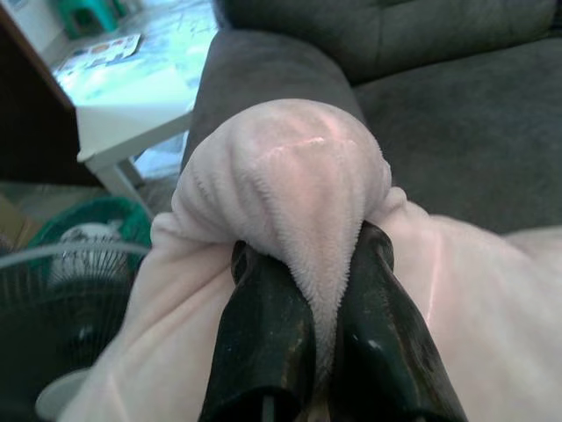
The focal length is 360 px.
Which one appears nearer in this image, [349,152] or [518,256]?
[349,152]

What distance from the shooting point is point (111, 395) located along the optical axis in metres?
0.107

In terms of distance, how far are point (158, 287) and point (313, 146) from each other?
8.1 centimetres

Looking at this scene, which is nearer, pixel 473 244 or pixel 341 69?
pixel 473 244

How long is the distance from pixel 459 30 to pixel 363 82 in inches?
7.84

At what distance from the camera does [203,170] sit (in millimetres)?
85

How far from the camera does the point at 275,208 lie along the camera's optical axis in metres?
0.064

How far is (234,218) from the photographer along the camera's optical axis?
73 millimetres

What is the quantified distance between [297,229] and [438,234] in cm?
7.0

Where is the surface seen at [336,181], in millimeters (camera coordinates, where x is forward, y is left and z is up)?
(67, -10, 5)

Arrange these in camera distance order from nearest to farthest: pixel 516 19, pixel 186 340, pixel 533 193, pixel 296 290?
pixel 296 290 → pixel 186 340 → pixel 533 193 → pixel 516 19

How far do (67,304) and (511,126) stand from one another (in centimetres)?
66.5

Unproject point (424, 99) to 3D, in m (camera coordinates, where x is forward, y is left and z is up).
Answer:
(0.612, -0.243, 0.186)

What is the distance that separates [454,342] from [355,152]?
0.206ft

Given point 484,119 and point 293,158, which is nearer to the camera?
point 293,158

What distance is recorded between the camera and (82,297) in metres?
0.474

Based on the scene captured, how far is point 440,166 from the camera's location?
499mm

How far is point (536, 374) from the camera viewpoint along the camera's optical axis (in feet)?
0.299

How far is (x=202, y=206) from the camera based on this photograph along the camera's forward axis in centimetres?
9.5

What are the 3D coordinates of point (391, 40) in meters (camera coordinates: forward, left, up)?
(0.674, -0.204, 0.319)

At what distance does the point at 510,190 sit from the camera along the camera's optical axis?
45.4cm

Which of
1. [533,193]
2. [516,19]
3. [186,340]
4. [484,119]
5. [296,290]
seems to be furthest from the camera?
[516,19]
